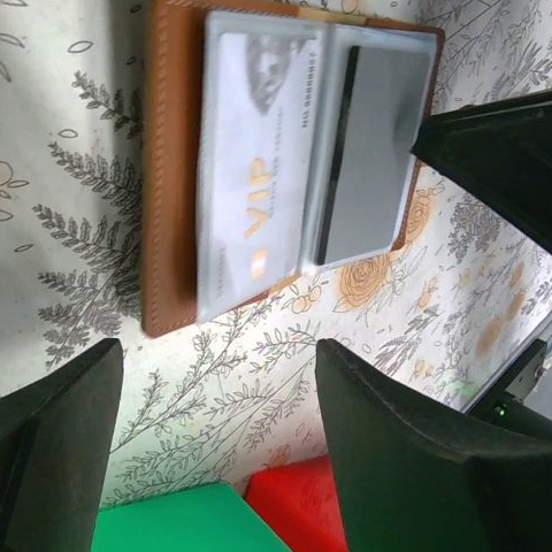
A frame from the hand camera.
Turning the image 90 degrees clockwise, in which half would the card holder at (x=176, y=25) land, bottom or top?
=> Top
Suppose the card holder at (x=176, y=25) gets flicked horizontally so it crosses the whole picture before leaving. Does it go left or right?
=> Right
